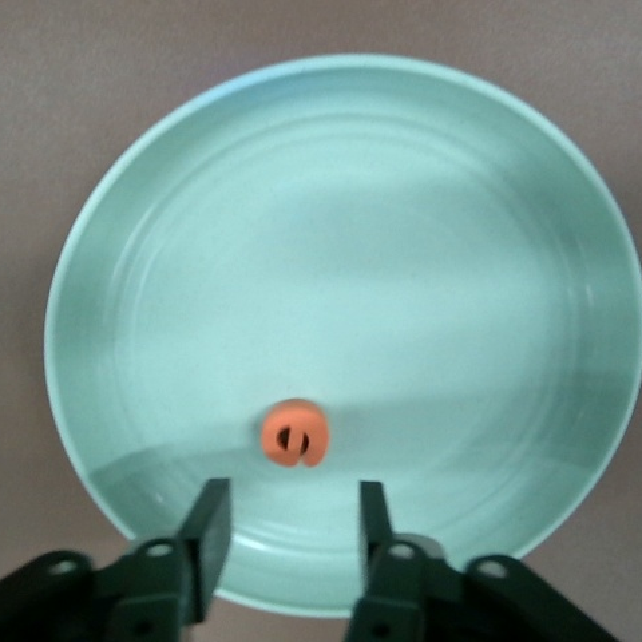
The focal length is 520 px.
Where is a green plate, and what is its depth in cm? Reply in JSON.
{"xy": [368, 237], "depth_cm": 17.8}
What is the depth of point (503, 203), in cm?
17.2
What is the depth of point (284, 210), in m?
0.173
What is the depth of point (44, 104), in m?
0.164
